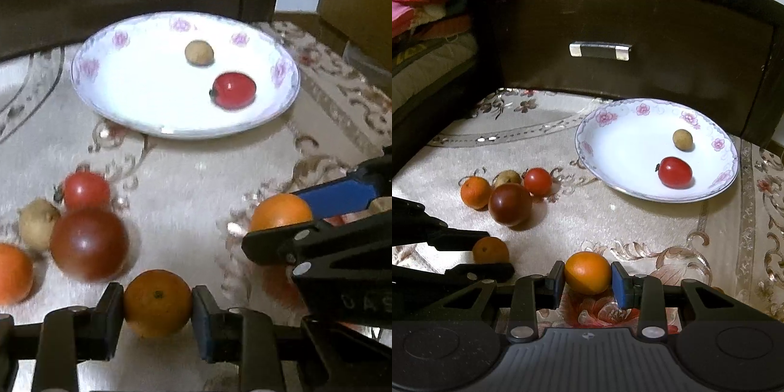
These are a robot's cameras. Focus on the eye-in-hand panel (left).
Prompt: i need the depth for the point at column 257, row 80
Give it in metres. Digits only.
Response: 0.293

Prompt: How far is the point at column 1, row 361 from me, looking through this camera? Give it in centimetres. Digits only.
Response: 7.0

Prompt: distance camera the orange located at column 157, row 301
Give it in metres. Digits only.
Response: 0.133

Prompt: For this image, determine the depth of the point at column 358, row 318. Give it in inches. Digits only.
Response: 3.8

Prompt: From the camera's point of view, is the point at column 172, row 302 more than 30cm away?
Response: No.

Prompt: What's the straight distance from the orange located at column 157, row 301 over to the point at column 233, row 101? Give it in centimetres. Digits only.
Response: 17.3

